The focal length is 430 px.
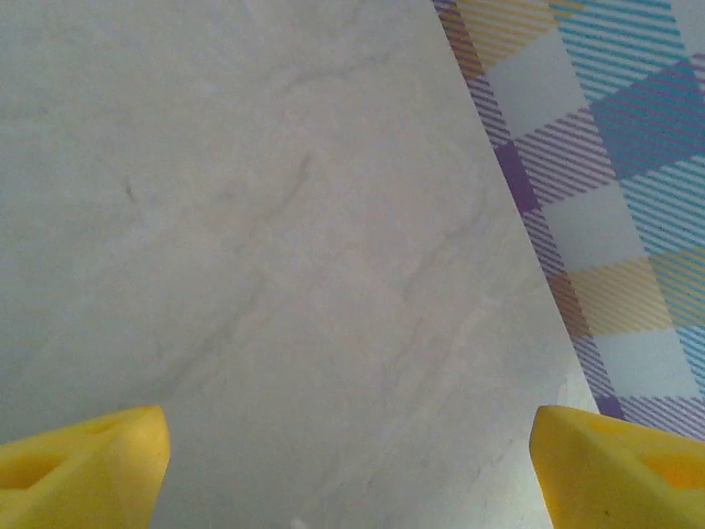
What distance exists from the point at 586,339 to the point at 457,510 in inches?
12.97

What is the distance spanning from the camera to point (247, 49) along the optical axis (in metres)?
0.29

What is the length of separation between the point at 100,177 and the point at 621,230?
500 mm

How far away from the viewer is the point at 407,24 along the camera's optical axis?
0.41 meters

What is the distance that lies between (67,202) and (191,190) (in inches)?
2.43

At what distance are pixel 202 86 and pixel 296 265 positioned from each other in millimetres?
124

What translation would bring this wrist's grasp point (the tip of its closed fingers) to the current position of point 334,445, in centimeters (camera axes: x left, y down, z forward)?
(0.8, 7.7, 17.6)

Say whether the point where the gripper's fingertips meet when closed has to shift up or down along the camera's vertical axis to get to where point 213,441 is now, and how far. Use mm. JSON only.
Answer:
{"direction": "down", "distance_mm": 57}

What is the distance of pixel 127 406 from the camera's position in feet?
0.67

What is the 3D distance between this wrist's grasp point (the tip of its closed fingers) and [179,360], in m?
0.16

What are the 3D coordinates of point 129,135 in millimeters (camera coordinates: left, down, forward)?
(117, -70, 231)

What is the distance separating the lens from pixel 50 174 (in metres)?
0.20

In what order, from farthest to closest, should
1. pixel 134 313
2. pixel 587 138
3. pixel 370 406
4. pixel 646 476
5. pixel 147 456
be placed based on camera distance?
pixel 587 138 → pixel 370 406 → pixel 134 313 → pixel 147 456 → pixel 646 476

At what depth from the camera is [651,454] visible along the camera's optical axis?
0.07 metres

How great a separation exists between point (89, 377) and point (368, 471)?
17.6 centimetres

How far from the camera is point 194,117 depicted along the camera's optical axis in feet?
0.84

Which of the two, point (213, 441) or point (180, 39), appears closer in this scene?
point (213, 441)

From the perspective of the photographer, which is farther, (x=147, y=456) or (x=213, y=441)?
(x=213, y=441)

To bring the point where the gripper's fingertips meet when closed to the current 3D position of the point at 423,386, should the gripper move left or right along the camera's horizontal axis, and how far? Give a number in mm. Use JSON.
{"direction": "right", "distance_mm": 57}

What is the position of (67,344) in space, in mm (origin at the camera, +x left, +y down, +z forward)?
(127, 36, 195)

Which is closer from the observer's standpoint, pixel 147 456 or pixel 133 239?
pixel 147 456

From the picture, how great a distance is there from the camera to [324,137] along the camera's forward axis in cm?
31.6

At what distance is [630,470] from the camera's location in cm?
6.3

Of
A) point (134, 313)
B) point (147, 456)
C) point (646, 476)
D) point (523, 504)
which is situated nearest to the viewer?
point (646, 476)

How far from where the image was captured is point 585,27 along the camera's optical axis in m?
0.43

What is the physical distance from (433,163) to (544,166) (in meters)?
0.19

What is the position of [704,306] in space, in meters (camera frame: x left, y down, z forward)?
(-0.374, 0.043, 0.447)
